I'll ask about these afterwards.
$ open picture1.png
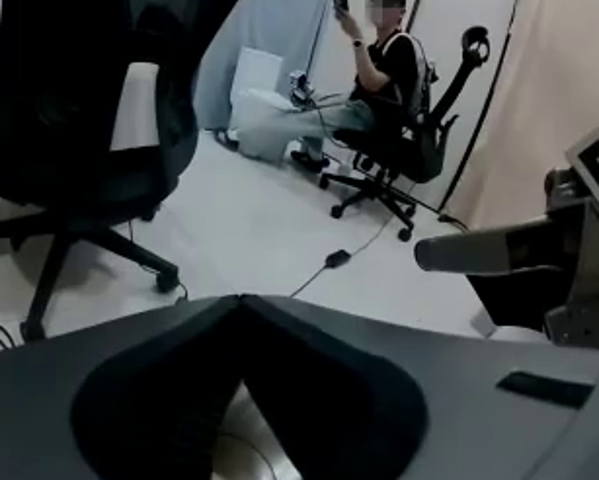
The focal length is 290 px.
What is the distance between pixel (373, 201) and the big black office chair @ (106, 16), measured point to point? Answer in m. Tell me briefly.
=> I get 1.76 meters.
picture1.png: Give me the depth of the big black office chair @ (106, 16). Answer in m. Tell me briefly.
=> The depth is 0.27 meters.
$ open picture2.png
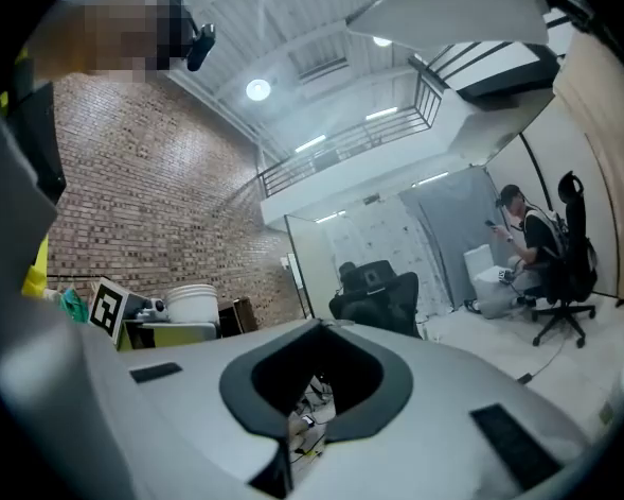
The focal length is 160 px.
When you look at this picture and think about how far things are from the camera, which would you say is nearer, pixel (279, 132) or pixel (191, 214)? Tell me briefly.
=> It's pixel (191, 214).
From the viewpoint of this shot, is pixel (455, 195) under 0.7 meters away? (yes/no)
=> No
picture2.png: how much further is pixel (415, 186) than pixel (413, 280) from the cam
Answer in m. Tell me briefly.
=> It's 1.03 meters deeper.
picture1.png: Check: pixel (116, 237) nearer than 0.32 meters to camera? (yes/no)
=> No
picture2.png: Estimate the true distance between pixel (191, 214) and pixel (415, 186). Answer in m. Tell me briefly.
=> Somewhere around 3.07 meters.
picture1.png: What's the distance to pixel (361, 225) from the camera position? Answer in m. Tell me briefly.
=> Maybe 1.57 meters.
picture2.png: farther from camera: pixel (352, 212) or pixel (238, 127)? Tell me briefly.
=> Farther: pixel (238, 127)
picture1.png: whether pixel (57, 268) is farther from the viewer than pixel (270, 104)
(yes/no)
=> No
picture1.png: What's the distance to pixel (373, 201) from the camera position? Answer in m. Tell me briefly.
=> Around 1.87 meters.
